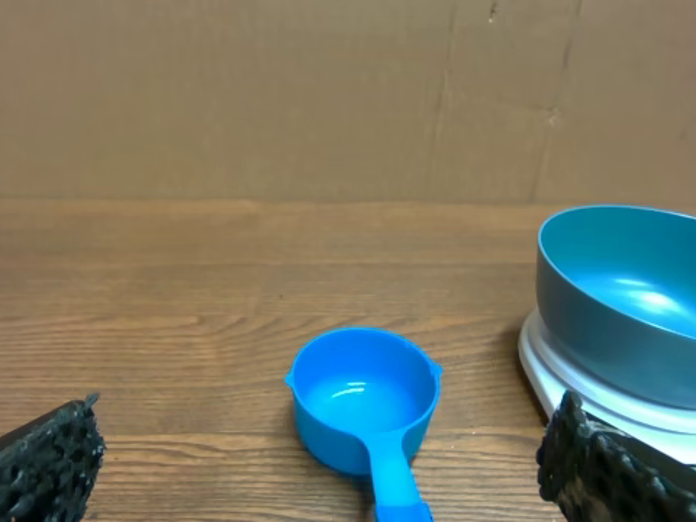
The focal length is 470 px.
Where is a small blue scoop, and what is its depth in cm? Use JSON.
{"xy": [363, 377], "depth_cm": 31.9}
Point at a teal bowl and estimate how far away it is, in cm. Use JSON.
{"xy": [666, 287], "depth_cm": 35.7}
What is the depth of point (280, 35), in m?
0.520
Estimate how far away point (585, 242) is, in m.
0.363
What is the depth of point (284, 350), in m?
0.363
